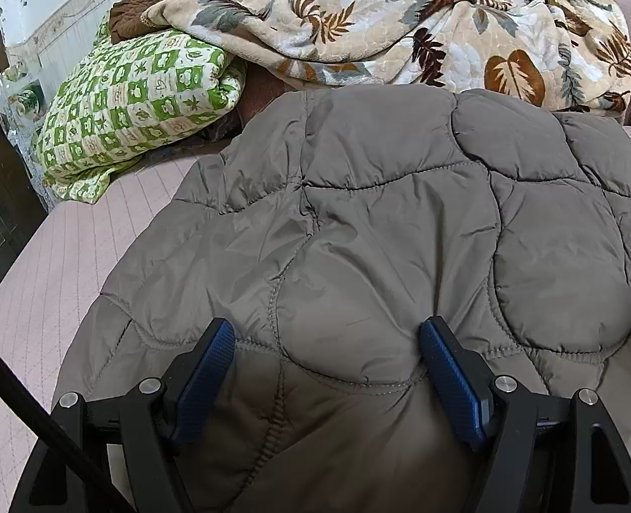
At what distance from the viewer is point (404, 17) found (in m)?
0.365

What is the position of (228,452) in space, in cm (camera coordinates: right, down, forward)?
(-3.0, 6.8, 8.8)

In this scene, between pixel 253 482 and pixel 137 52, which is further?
pixel 137 52

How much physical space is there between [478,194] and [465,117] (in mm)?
60

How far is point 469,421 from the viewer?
0.207 ft

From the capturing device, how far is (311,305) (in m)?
0.118

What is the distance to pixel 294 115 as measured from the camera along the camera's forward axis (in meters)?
0.183

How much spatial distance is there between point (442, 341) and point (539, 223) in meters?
0.077

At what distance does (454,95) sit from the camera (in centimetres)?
17.2

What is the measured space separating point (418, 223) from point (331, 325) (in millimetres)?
60

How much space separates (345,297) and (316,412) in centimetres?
4.5

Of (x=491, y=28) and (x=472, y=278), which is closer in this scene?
(x=472, y=278)

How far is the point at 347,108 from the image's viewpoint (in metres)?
0.168

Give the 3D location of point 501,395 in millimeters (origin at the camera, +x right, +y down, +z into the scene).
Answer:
(47, 37, 64)

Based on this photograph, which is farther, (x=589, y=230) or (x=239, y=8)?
(x=239, y=8)

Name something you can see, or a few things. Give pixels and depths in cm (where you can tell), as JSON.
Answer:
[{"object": "bed", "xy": [28, 305]}, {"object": "grey quilted jacket", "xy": [380, 217], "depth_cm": 13.9}, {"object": "leaf-print blanket", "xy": [431, 20], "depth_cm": 36.4}, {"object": "green checked quilt", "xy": [129, 105], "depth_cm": 38.1}]

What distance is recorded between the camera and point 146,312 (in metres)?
0.142

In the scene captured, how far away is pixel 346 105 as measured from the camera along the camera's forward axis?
0.554 ft
